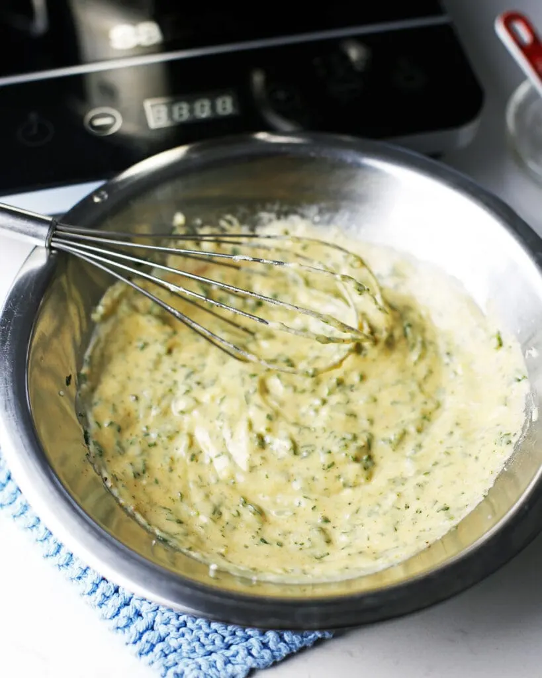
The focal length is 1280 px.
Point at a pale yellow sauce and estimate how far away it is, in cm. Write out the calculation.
Pixel: (306, 430)
Endpoints: (92, 443), (523, 399)
Apparent size = √((523 − 92)² + (443 − 399)²) = 433 px
True size ≈ 19.1 cm
Depth = focal length × true size / apparent size = 1280 × 19.1 / 433 = 56.5 cm
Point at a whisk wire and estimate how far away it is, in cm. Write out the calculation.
Pixel: (214, 284)
Endpoints: (54, 238), (368, 338)
Apparent size = √((368 − 54)² + (338 − 238)²) = 330 px
True size ≈ 14.0 cm
Depth = focal length × true size / apparent size = 1280 × 14.0 / 330 = 54.3 cm
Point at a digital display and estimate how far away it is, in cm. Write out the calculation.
Pixel: (190, 108)
Endpoints: (145, 114), (237, 102)
Apparent size = √((237 − 145)² + (114 − 102)²) = 93 px
True size ≈ 4.7 cm
Depth = focal length × true size / apparent size = 1280 × 4.7 / 93 = 64.7 cm
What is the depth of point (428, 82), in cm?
65.3
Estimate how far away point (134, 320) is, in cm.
59.1
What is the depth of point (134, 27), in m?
0.664
